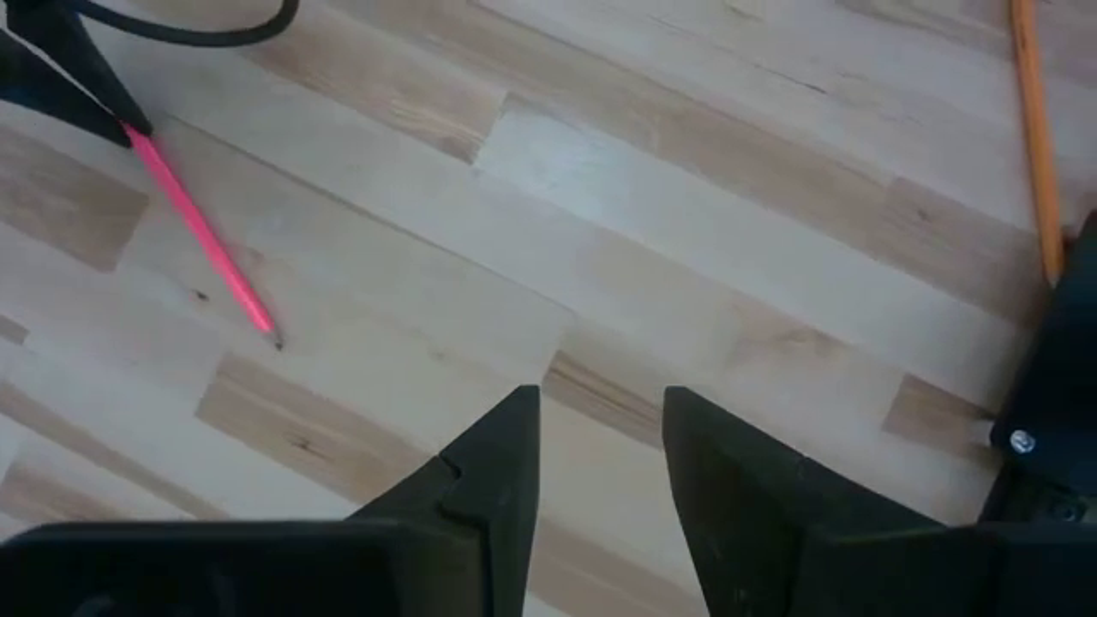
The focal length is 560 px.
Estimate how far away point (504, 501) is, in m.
0.066
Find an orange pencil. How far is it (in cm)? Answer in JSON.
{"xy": [1041, 153], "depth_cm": 27.3}
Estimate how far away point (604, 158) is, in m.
0.282
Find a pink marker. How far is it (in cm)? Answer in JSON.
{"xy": [165, 179], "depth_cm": 28.8}
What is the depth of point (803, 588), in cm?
5.9
